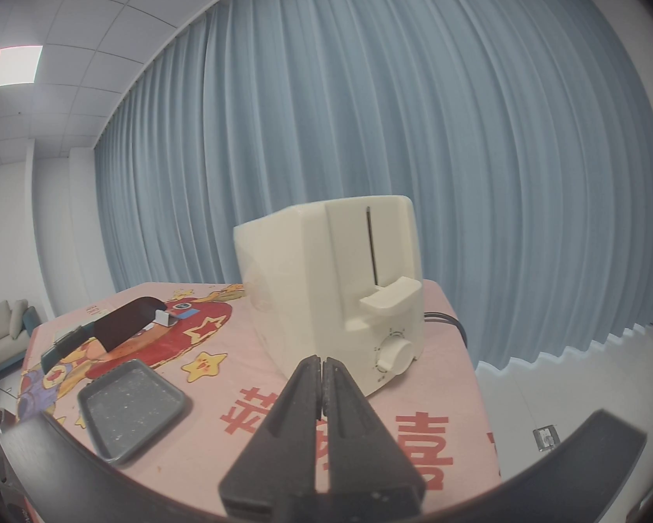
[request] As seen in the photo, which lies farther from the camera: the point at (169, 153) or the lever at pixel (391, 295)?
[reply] point at (169, 153)
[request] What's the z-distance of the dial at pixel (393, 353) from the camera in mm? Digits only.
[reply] 139
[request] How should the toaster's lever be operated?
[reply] The lever should be pressed straight down with gentle, steady force while the toaster is kept stable.
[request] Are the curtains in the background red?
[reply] No, the curtains in the background are light blue.
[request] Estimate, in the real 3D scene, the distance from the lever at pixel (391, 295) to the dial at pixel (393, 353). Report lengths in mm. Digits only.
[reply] 46
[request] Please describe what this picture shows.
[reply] The picture shows a cream-coloured toaster on a table with a pink patterned cloth, alongside a grey tray and a dark object, with a gripper in the foreground and light blue curtains behind.
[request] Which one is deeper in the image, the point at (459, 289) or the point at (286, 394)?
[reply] point at (459, 289)
